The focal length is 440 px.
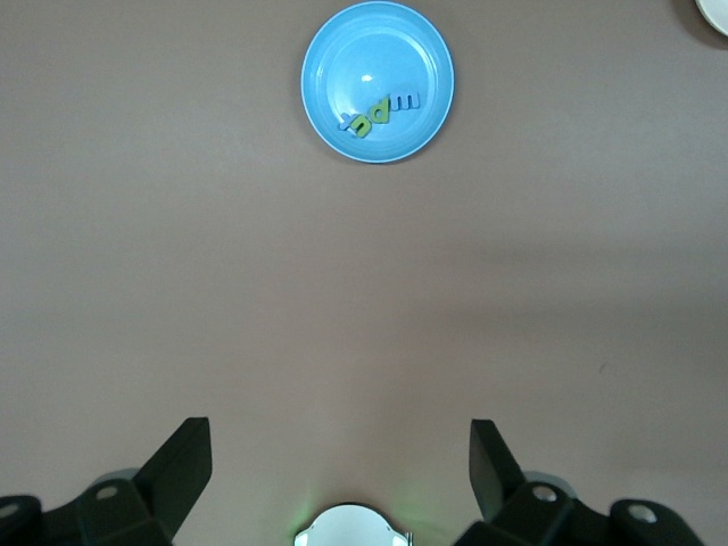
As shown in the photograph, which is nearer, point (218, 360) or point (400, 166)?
point (400, 166)

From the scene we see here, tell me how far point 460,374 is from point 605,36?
0.51m

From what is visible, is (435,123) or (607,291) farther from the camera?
(607,291)

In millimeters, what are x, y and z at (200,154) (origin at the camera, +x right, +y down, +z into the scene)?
(-236, -175, 620)

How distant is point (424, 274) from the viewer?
0.65 meters

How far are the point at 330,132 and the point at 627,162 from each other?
41.3 centimetres

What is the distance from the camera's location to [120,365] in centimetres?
68.8

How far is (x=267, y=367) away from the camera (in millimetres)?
683

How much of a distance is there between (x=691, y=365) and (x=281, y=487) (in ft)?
2.20

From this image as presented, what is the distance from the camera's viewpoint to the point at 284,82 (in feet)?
1.96

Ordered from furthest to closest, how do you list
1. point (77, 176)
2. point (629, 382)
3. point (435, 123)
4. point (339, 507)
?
point (339, 507) > point (629, 382) > point (77, 176) > point (435, 123)

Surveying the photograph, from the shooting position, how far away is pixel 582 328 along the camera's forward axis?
2.157 feet

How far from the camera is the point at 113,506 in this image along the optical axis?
0.10 meters

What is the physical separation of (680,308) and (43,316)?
96.6 centimetres

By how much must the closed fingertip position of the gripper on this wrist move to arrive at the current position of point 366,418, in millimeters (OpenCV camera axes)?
(9, 159, 531)

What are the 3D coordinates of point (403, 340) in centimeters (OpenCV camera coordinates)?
(5.4, 9.5, 66.8)

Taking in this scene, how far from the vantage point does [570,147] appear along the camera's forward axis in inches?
23.86

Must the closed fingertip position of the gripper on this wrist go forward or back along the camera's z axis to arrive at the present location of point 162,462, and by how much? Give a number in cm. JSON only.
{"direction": "back", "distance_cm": 4.5}

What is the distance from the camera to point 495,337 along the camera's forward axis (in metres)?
0.66

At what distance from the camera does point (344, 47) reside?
58.1 centimetres

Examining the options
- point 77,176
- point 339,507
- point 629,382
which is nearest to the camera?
point 77,176

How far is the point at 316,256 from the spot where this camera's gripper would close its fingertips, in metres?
0.49

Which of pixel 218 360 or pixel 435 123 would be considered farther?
pixel 218 360

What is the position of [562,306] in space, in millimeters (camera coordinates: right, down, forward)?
(289, 42, 651)

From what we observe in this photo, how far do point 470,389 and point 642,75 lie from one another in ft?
1.64

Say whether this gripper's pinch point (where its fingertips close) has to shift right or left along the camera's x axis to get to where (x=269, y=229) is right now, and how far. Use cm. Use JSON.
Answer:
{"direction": "left", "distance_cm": 13.3}

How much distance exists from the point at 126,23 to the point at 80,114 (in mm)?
141
